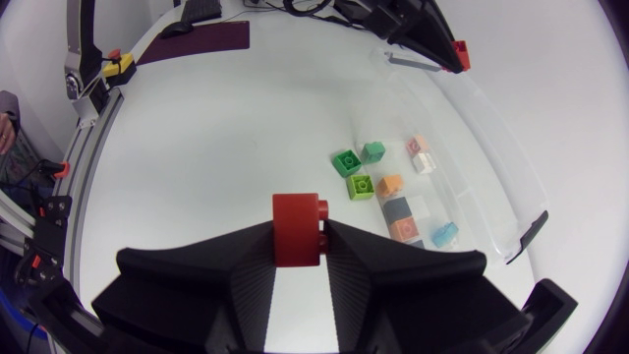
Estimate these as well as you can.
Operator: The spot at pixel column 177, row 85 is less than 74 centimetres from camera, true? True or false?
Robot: True
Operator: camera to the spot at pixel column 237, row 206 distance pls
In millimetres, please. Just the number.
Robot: 293
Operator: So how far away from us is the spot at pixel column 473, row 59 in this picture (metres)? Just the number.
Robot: 0.438
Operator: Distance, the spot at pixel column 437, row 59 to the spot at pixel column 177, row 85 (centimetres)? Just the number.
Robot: 49.4
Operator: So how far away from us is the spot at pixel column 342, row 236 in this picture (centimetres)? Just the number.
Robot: 7.0
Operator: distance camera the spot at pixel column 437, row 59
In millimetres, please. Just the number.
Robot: 148
